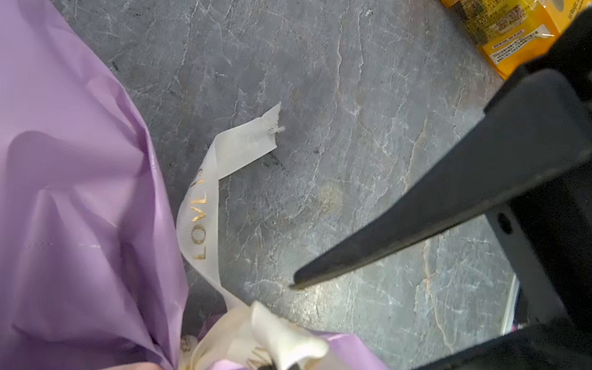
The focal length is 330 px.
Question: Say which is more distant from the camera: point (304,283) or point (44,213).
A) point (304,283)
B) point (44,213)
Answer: B)

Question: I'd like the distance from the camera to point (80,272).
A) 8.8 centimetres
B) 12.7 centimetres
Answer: B)

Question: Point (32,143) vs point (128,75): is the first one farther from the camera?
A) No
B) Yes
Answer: A)

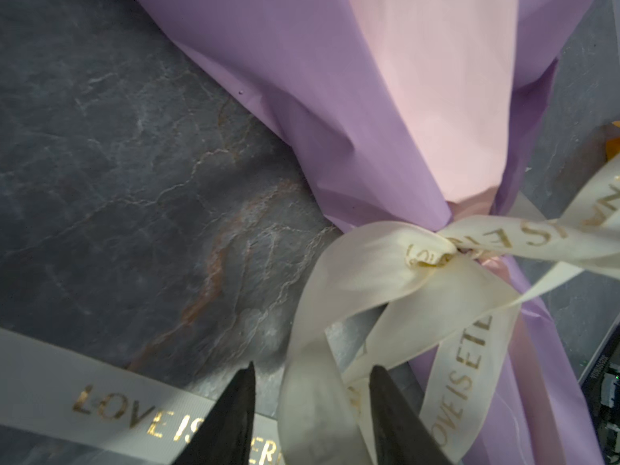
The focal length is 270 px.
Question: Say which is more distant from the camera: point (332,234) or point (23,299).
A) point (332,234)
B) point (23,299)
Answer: A)

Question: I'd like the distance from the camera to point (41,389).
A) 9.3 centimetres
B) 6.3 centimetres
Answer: A)

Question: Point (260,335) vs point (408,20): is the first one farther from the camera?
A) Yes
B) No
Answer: A)

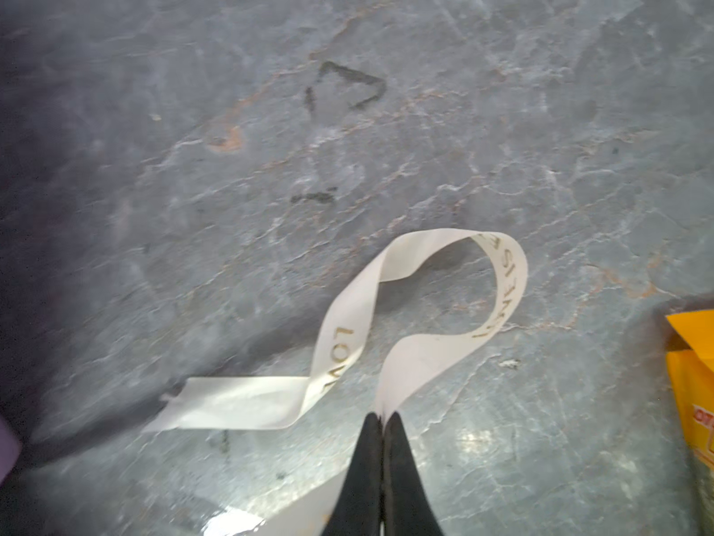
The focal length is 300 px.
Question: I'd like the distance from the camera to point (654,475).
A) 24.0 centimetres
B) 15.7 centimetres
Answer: B)

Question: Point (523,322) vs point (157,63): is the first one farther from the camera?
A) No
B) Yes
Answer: A)

